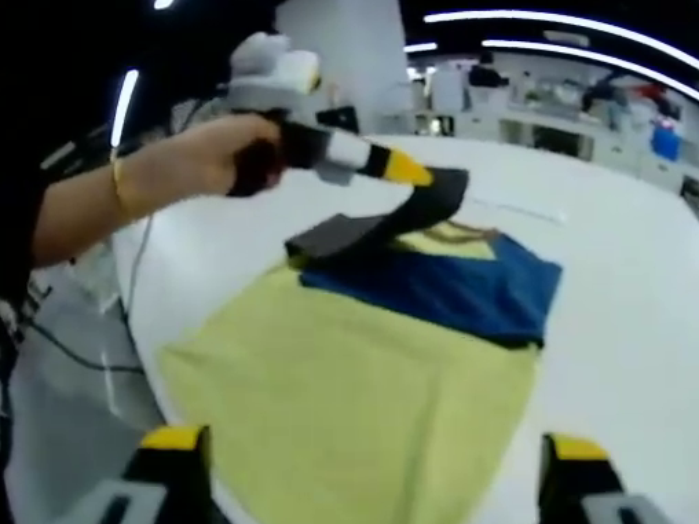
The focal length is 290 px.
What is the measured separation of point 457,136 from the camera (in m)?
2.139

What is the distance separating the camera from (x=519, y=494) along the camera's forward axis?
11.8 cm

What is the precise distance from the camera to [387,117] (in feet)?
8.587

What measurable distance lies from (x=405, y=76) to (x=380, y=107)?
24.27 inches

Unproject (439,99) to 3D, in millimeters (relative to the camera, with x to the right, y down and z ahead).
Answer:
(718, -1392, 2076)

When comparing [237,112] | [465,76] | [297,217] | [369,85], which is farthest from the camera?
[369,85]

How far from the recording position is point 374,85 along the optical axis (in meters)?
2.422

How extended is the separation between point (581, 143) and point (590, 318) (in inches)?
123.87

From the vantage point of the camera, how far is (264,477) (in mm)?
166

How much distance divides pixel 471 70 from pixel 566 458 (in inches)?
171.10

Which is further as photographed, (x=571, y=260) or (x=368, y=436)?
(x=571, y=260)

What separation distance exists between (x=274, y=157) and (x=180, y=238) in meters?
0.586

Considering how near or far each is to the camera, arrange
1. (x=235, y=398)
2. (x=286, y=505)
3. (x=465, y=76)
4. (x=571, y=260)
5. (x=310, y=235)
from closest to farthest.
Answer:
(x=286, y=505)
(x=235, y=398)
(x=571, y=260)
(x=310, y=235)
(x=465, y=76)

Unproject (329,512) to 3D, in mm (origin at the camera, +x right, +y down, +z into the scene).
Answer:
(-17, 165, 139)

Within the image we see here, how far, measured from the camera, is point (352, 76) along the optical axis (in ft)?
7.319

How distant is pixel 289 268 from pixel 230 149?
9.29 inches

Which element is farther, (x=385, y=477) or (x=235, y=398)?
(x=235, y=398)

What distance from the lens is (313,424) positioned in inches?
7.97

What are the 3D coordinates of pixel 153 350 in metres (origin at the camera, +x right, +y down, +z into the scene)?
(-0.273, 0.110, 0.317)

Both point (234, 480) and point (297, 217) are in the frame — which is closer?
point (234, 480)

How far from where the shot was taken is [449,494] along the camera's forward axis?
13.4 cm

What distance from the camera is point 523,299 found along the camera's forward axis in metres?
0.261

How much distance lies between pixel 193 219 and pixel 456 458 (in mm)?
858
